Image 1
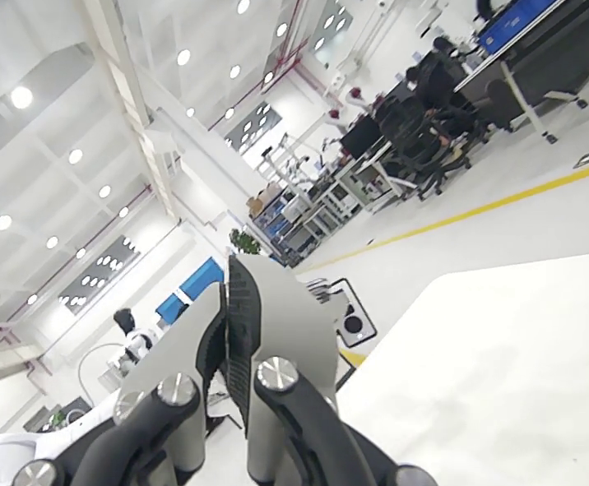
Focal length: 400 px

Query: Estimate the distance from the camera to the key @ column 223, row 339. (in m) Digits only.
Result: 0.11
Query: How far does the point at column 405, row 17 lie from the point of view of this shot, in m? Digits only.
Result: 5.27
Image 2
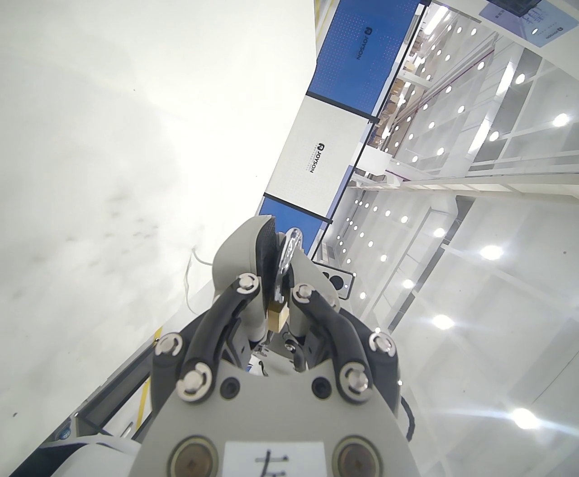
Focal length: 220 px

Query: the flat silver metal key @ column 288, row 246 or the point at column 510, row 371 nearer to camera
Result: flat silver metal key @ column 288, row 246
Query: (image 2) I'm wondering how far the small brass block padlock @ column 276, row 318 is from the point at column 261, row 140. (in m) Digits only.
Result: 0.36
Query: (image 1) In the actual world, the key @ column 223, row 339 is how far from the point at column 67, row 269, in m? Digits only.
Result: 6.62
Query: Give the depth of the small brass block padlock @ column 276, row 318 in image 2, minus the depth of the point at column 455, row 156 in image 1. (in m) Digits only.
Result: -4.36
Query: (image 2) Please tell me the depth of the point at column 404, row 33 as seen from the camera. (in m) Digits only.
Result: 2.04
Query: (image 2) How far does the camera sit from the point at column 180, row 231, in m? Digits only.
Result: 0.27
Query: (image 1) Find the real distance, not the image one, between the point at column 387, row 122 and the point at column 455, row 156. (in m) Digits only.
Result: 0.77
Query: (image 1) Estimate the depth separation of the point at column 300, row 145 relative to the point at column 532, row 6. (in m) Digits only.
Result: 3.78
